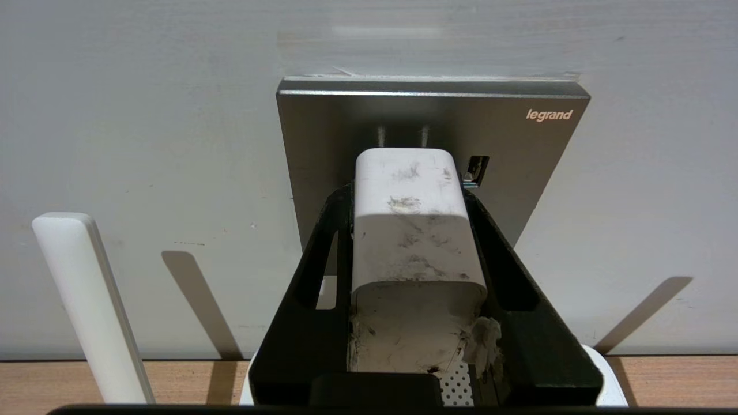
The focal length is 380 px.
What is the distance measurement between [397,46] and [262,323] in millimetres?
186

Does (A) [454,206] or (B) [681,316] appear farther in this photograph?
(B) [681,316]

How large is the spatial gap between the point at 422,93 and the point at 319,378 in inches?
3.07

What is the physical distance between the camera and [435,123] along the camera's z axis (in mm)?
112

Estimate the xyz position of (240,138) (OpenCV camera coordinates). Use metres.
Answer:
(-0.044, -0.025, 0.128)

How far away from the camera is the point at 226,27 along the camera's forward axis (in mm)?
101

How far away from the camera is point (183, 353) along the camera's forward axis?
259 mm

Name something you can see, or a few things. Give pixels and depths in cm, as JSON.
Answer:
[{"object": "grey wall socket", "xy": [519, 150], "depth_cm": 12.0}]

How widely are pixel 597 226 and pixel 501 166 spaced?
71 millimetres

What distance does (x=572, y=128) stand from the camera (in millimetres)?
114

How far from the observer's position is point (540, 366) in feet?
0.23

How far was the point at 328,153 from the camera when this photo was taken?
120 mm

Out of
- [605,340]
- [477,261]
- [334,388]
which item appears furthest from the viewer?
[605,340]

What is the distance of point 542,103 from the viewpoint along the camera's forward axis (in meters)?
0.11

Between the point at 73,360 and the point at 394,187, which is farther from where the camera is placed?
the point at 73,360

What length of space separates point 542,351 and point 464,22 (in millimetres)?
83

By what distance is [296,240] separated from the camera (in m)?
0.17

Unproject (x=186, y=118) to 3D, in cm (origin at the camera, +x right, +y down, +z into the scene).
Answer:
(-6.0, -3.1, 12.2)
